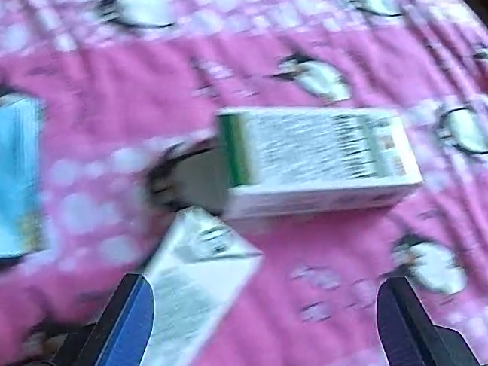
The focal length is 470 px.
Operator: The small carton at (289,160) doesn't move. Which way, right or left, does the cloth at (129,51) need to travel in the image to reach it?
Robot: Right
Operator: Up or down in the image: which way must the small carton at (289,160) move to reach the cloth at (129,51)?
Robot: Up
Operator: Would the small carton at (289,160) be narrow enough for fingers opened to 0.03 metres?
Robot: No
